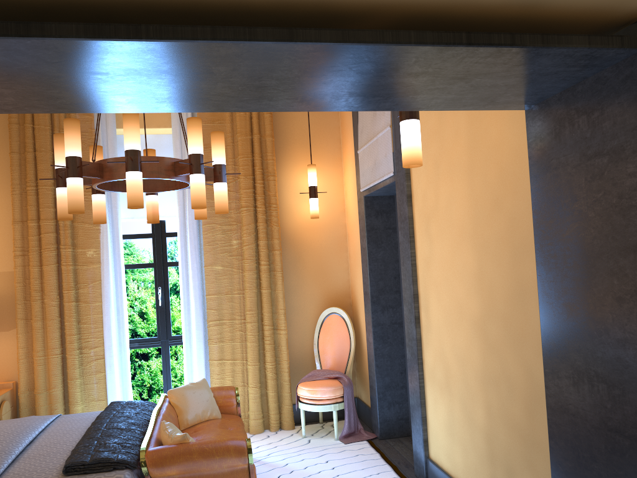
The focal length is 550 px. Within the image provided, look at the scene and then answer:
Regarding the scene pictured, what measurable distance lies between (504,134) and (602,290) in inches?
45.0

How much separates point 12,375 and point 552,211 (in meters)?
4.94

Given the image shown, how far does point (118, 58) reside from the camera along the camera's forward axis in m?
1.35

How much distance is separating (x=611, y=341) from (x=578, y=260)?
281mm

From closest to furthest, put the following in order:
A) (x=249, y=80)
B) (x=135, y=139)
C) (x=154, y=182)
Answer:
(x=249, y=80) → (x=135, y=139) → (x=154, y=182)

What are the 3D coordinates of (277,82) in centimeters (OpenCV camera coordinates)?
(-12, -48, 159)

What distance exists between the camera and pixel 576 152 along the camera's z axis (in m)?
1.80

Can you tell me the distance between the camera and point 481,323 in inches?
117

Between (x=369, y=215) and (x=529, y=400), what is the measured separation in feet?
8.61

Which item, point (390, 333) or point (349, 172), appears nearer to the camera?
point (390, 333)

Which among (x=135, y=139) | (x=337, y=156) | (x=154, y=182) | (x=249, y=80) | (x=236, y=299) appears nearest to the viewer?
(x=249, y=80)

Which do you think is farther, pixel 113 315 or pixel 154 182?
pixel 113 315

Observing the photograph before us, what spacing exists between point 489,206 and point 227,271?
122 inches

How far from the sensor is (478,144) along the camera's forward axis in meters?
2.89

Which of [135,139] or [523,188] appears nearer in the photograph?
[523,188]

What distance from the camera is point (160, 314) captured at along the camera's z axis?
18.2ft

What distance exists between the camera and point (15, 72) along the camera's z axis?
1.39 metres

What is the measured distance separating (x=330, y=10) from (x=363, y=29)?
0.09 m

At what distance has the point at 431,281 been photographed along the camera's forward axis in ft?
11.9

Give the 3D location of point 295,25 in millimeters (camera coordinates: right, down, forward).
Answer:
(-59, -582, 1430)

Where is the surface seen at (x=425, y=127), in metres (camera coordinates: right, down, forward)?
(0.69, -0.80, 3.58)

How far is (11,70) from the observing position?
1.37 m

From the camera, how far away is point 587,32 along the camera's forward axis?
5.22 ft
